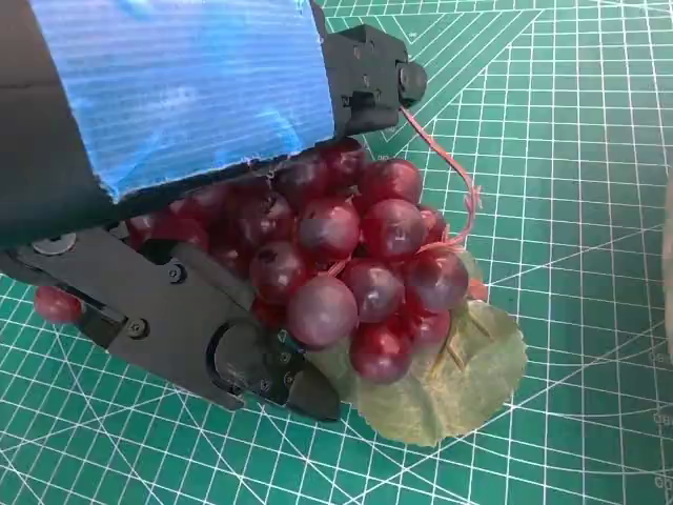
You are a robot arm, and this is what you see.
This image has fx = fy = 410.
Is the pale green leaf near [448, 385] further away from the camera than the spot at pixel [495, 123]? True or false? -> False.
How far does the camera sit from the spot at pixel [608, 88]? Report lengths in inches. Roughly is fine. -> 7 in.
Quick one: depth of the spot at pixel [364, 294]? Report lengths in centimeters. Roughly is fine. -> 10 cm.
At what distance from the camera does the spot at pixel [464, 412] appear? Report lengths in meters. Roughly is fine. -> 0.11 m.
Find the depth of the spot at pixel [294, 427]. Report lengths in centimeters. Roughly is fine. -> 13 cm.
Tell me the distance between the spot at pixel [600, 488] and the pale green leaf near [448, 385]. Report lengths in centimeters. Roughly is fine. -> 5 cm.
